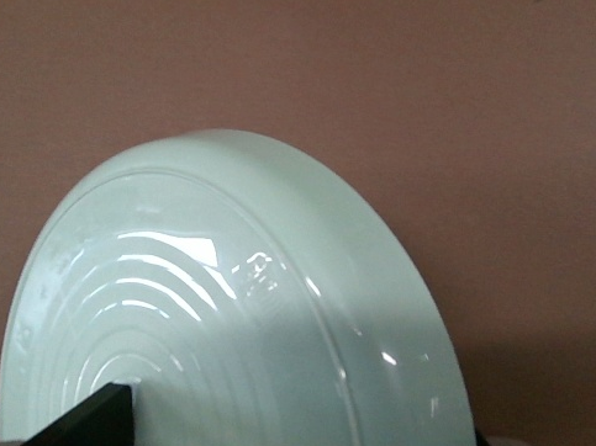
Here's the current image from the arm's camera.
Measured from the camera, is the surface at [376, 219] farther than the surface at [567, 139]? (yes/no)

no

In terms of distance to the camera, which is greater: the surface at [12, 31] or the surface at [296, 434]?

the surface at [12, 31]

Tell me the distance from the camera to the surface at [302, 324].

10.9 centimeters

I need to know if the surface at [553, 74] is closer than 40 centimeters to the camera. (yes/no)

yes

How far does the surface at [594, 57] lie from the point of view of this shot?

20.7 centimeters

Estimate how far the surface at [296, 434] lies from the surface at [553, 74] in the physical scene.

18.8 centimeters

